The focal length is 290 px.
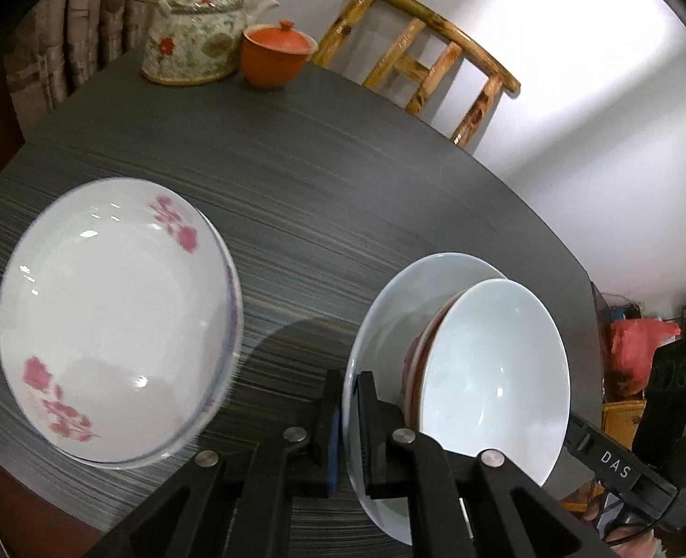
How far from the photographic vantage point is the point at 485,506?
0.048m

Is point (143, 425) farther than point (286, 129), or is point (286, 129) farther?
point (286, 129)

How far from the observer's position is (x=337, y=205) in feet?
0.882

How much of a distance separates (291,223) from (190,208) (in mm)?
97

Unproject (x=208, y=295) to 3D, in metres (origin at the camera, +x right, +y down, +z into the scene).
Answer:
(-0.079, 0.008, 0.155)

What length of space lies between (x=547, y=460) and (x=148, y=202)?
11.26 inches

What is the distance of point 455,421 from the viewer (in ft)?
0.431

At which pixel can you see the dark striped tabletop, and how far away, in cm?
[309,203], 25.4 cm

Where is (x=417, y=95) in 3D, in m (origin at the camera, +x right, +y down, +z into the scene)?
(0.147, -0.374, 0.480)

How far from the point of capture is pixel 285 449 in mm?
68

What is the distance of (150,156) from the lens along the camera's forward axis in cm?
19.9

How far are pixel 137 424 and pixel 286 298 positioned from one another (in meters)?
0.139

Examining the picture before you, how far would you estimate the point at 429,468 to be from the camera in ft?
0.191

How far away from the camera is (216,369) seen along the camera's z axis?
13.3 cm

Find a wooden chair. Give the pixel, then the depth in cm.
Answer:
(430,67), 46.8 cm

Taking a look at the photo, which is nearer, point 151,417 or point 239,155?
point 151,417

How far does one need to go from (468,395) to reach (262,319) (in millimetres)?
146

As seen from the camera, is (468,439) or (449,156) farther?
(449,156)

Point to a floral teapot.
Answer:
(194, 34)

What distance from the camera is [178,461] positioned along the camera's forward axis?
0.446ft
